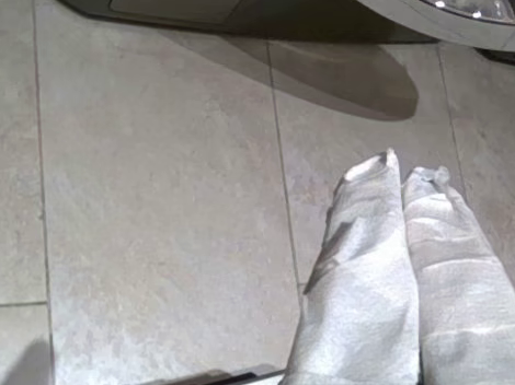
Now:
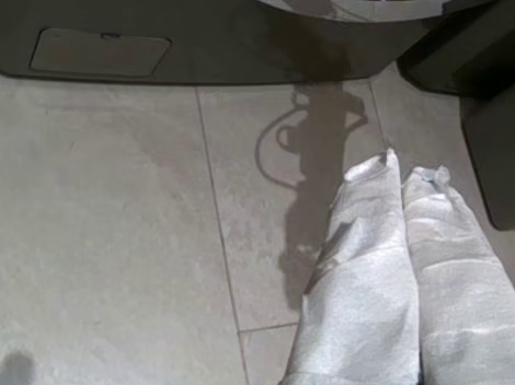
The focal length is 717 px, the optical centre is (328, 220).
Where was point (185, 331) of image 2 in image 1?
[246, 279]
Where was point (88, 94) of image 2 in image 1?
[161, 40]
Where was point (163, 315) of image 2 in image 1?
[225, 261]
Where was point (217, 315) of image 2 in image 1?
[277, 266]
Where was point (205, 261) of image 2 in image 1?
[268, 212]
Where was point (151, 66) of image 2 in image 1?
[226, 14]
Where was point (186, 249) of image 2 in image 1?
[250, 199]
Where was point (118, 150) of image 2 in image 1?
[189, 96]
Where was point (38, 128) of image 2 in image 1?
[113, 70]
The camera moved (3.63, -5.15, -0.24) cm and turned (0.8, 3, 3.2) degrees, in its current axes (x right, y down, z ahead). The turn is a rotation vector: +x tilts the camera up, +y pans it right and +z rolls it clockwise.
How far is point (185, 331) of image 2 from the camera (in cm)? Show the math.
Same point in image 1: (246, 279)
Lens distortion: small
With the camera's turn undone = (246, 279) rotated by (-0.8, -3, -3.2) degrees = (211, 295)
Disparity in y = 295 - 331 = -36 px
Pixels from centre = 295 - 220 = 75 px
Depth = (focal length * move down - pixels from centre * move ahead) / disparity = (717 * (-5.15) - 75 * (-0.24)) / (-36) = (-3692.55 - (-18)) / (-36) = -3674.55 / (-36) = 102.1 cm
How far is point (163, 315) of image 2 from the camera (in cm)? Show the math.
Same point in image 1: (225, 261)
Lens distortion: small
With the camera's turn undone = (225, 261) rotated by (-0.8, -3, -3.2) degrees = (189, 278)
Disparity in y = 278 - 315 = -37 px
Pixels from centre = 278 - 220 = 58 px
Depth = (focal length * move down - pixels from centre * move ahead) / disparity = (717 * (-5.15) - 58 * (-0.24)) / (-37) = (-3692.55 - (-13.92)) / (-37) = -3678.63 / (-37) = 99.4 cm
